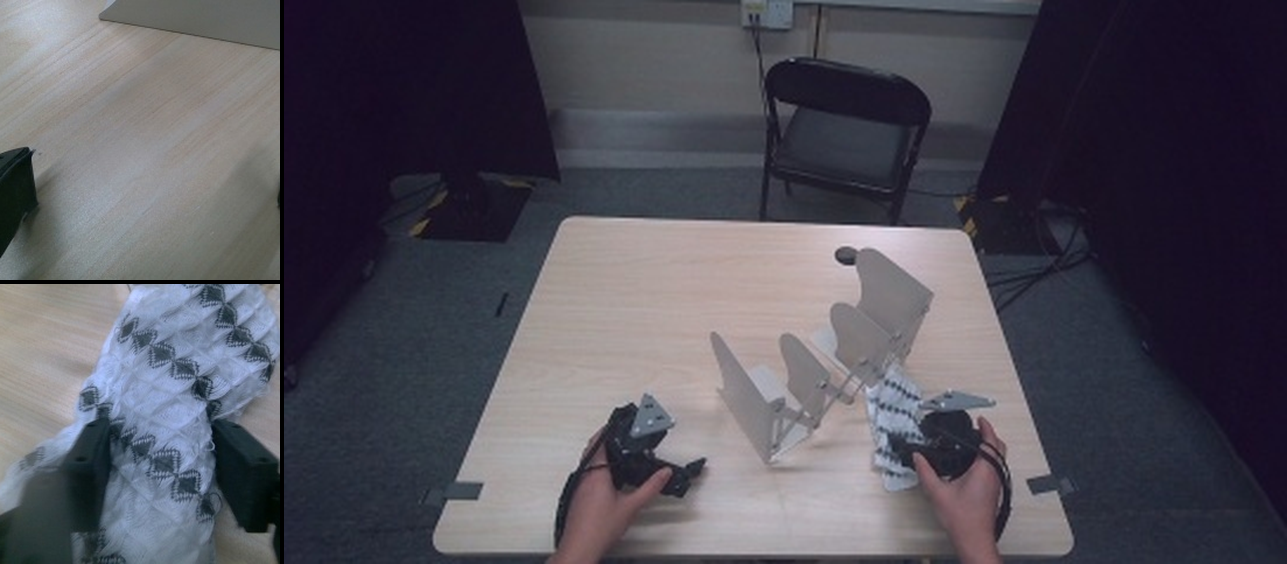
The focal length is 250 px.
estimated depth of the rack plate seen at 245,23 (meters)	0.141
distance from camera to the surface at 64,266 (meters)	0.087
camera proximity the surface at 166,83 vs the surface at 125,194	surface at 125,194
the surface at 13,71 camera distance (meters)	0.126
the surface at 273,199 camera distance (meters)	0.102
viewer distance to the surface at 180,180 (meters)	0.103
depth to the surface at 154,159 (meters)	0.107
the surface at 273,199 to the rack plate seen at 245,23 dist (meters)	0.096
